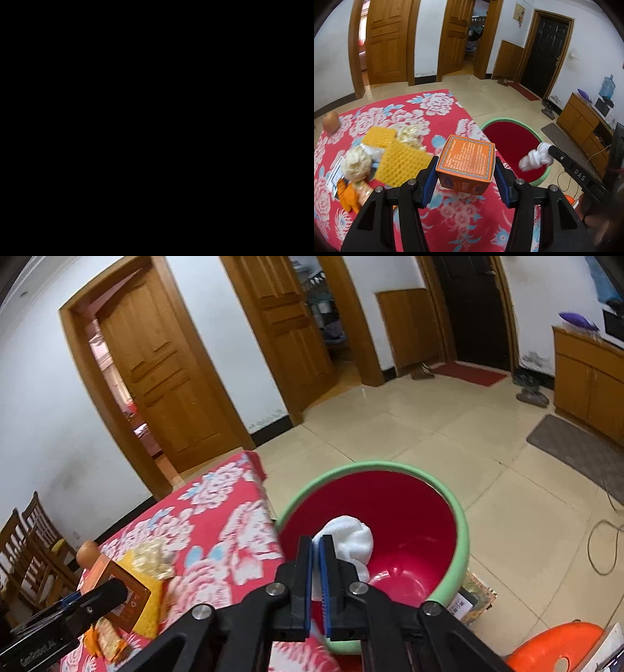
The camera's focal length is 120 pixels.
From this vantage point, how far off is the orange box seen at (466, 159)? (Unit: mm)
101
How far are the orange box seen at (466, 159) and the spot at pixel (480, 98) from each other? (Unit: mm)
1567
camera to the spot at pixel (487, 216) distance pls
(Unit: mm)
157
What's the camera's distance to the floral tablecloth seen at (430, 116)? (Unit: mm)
315
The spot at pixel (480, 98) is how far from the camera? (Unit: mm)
1596
